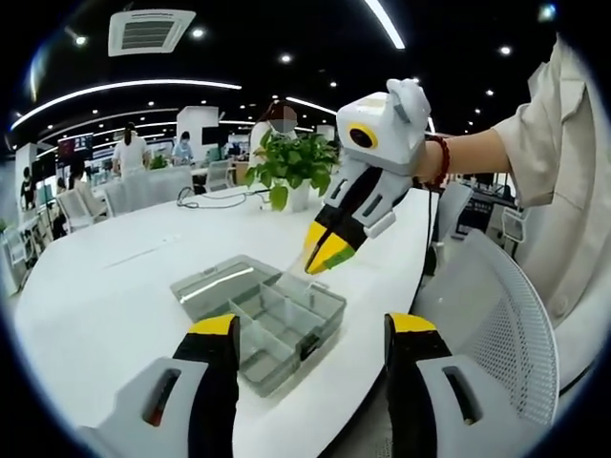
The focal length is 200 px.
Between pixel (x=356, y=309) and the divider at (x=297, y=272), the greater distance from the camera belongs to pixel (x=356, y=309).
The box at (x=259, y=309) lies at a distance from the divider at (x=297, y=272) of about 132 mm.
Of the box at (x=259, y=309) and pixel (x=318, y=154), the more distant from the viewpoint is pixel (x=318, y=154).
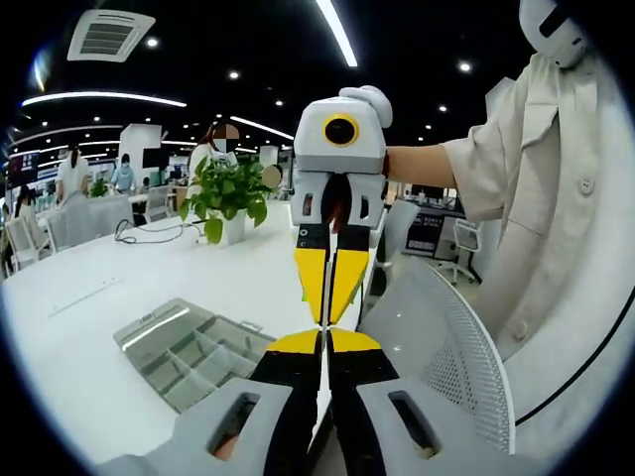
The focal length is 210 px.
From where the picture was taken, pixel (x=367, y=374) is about 64 mm away.
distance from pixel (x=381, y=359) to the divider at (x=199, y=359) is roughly 286 mm
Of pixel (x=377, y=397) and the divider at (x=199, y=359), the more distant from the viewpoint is the divider at (x=199, y=359).
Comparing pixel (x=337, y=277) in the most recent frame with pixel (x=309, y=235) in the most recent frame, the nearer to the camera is pixel (x=337, y=277) in the most recent frame.
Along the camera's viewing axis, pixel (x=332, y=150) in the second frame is 160 mm out.
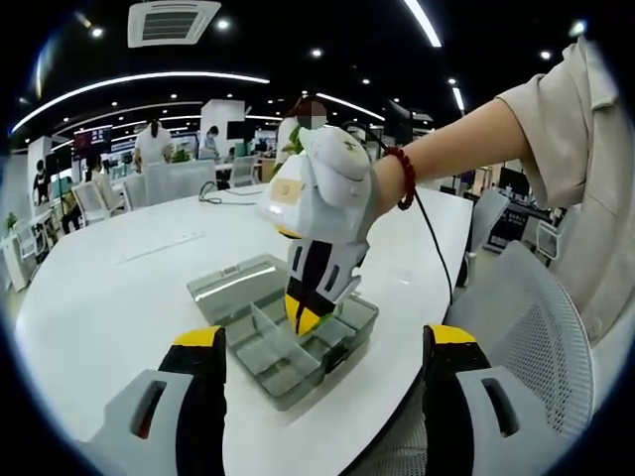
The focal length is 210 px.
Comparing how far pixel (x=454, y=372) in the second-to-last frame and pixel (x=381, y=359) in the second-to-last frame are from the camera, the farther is pixel (x=454, y=372) in the second-to-last frame.
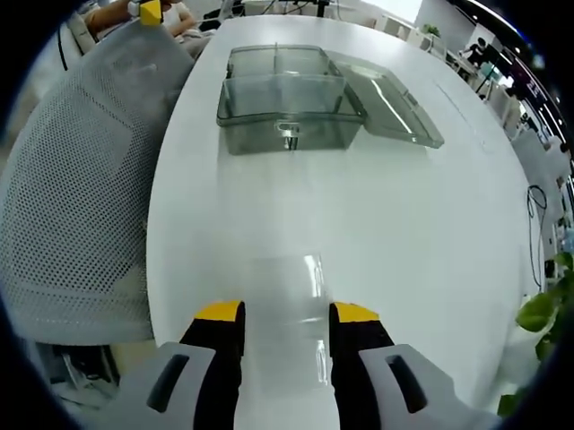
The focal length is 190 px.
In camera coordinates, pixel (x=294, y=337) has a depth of 115 mm.
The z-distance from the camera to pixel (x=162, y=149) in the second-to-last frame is 1676 mm.
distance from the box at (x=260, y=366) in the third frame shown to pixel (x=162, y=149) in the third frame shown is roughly 2538 mm
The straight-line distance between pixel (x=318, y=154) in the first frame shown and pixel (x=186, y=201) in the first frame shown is 716 mm.
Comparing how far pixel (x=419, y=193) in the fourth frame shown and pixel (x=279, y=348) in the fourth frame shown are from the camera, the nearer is pixel (x=279, y=348) in the fourth frame shown.
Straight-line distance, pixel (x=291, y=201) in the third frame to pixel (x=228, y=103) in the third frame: 6210 mm.
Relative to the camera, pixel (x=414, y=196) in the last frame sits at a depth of 158 mm.
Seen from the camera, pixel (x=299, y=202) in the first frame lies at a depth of 774 mm.
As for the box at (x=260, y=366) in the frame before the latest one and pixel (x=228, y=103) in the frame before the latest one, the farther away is pixel (x=228, y=103) in the frame before the latest one.
